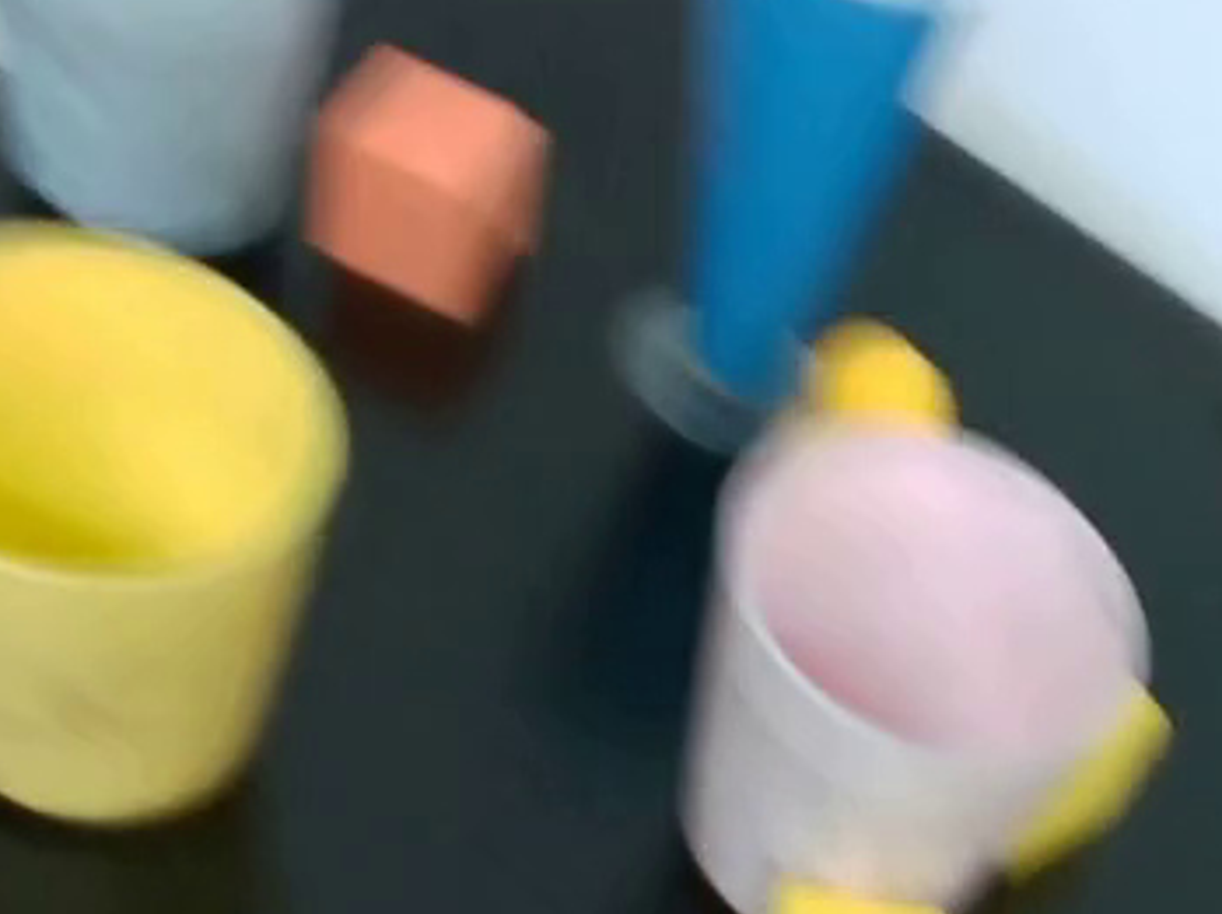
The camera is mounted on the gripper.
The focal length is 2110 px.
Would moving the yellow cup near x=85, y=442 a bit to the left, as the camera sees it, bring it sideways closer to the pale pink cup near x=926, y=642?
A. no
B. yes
A
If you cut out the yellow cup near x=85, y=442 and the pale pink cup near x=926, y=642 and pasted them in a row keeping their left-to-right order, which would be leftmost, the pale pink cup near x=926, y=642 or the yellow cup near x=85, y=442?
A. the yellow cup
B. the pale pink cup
A
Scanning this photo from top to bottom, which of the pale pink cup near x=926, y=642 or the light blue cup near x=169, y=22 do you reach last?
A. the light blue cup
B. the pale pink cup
B
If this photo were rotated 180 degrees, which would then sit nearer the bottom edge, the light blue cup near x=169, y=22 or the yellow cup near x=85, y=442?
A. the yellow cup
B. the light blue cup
B
